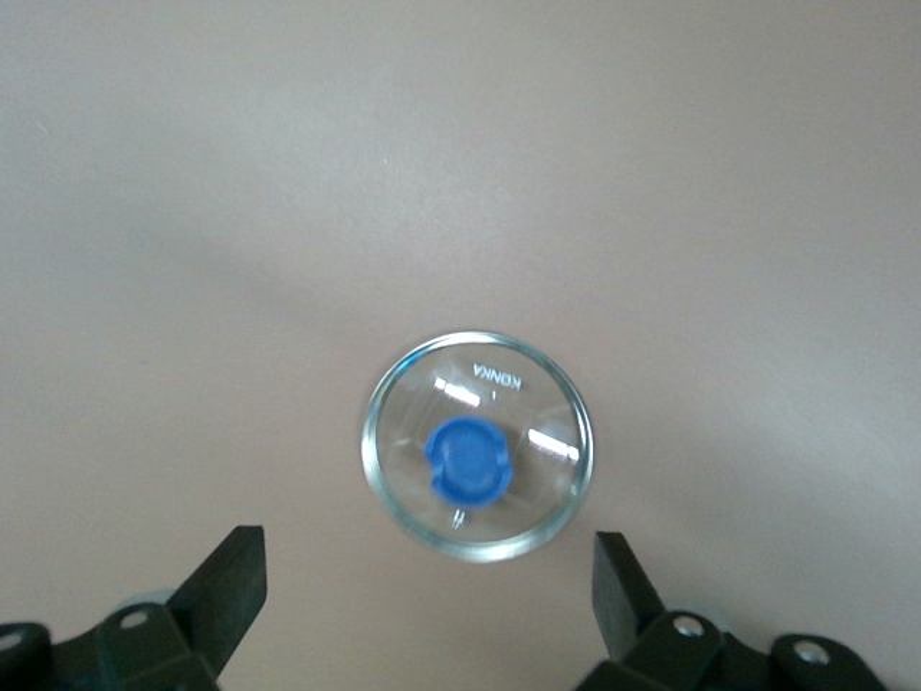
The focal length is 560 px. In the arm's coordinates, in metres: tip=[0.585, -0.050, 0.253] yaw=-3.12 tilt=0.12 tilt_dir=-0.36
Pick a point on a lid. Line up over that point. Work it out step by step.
Lid: at (478, 438)
Where the gripper would land: (486, 431)
Error right in the image ~ -0.005 m
Error up in the image ~ -0.005 m
Image right, in the arm's axes = (cos(yaw), sin(yaw)) = (cos(-3.12), sin(-3.12)) = (-1.000, -0.022)
Image up, in the arm's axes = (-sin(yaw), cos(yaw)) = (0.022, -1.000)
Move = error right * image right + error up * image up = -0.005 * (-1.000, -0.022) + (-0.005) * (0.022, -1.000) = (0.005, 0.005) m
Goal = tip + move = (0.585, -0.050) + (0.005, 0.005) = (0.590, -0.045) m
Length of the move = sqrt(0.005**2 + 0.005**2) = 0.007 m
Lined up before the move (within 0.02 m)? 0.007 < 0.02, so yes
